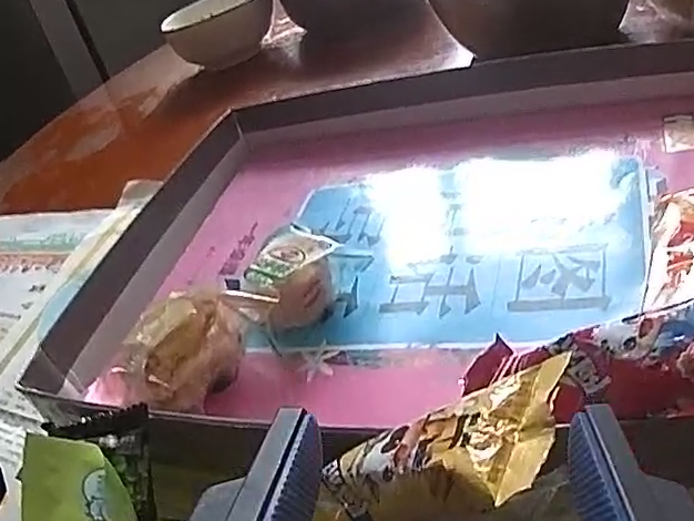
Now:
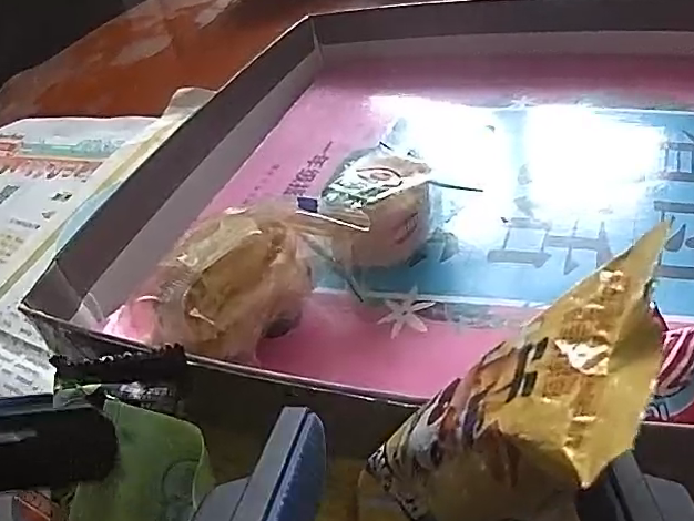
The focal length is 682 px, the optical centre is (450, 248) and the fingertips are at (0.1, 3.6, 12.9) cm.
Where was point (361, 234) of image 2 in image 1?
[275, 304]
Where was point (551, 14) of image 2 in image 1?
[438, 87]
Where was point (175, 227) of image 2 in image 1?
[135, 309]
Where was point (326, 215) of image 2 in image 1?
[246, 292]
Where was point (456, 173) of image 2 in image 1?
[356, 241]
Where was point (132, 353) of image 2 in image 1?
[106, 413]
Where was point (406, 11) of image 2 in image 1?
[314, 97]
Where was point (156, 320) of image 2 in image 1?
[125, 387]
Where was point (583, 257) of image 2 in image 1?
[454, 302]
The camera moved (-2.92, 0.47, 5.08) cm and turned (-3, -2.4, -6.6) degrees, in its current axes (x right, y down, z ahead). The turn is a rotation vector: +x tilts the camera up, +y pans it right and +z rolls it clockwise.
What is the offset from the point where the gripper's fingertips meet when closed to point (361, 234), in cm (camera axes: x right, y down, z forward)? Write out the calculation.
Match in image 1: (275, 304)
Lens distortion: small
Corrected for the turn = (275, 304) rotated by (3, 2.4, 6.6) degrees = (302, 249)
Parallax in x = 302 - 361 = -59 px
Pixels from centre = 302 - 450 = -148 px
Depth = (focal length · move right - pixels from centre · move ahead) / parallax = (682 · (-2.92) - (-148) · 5.08) / (-59) = (-1991.44 - (-751.84)) / (-59) = -1239.6 / (-59) = 21.0 cm
Right of the camera = (x - centre x) · depth / focal length = (361 - 450) · 21.0 / 682 = -2.7 cm
Down from the camera = (y - centre y) · depth / focal length = (234 - 248) · 21.0 / 682 = -0.4 cm
From the fingertips = (right, down, depth) - fingertips = (-2.7, -0.4, 21.0) - (0.1, 3.6, 12.9) = (-2.8, -4.0, 8.1) cm
Between the fingers? no
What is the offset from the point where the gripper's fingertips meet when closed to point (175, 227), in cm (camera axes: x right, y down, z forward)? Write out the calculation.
Match in image 1: (135, 309)
Lens distortion: too large to triangulate
Depth by eye ≈ 25.6 cm
Right of the camera ≈ -10.9 cm
Down from the camera ≈ -0.8 cm
From the fingertips = (right, down, depth) - fingertips = (-10.9, -0.8, 25.6) - (0.1, 3.6, 12.9) = (-11.0, -4.4, 12.7) cm
Between the fingers? no
